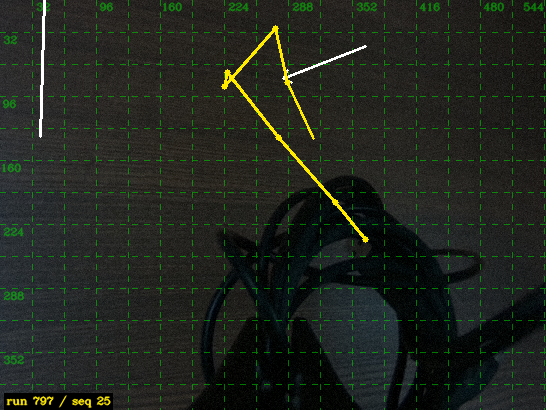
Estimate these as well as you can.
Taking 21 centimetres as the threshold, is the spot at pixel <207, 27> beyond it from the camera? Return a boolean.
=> True
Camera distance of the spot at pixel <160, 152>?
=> Approximately 26.6 centimetres
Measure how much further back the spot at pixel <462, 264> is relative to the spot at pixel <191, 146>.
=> Approximately 7.4 centimetres
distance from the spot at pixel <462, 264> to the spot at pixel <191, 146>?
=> Approximately 27.3 centimetres
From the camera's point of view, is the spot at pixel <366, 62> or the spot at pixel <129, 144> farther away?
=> The spot at pixel <366, 62>
